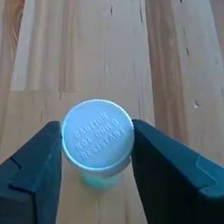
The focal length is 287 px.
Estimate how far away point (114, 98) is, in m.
0.170
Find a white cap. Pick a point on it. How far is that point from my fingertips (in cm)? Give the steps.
Where the fingertips would meet: at (99, 132), depth ~ 10.9 cm
White cap: at (96, 134), depth ~ 9.6 cm
Forward = object depth - fingertip depth = 9.6 - 10.9 = -1.3 cm
Right of the fingertips ~ -0.2 cm
Down from the fingertips ~ -0.1 cm
Straight-line distance = sqrt(forward**2 + right**2 + down**2) = sqrt((-1.3)**2 + (-0.2)**2 + (-0.1)**2) = 1.3 cm
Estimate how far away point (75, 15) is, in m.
0.201
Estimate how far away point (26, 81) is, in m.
0.180
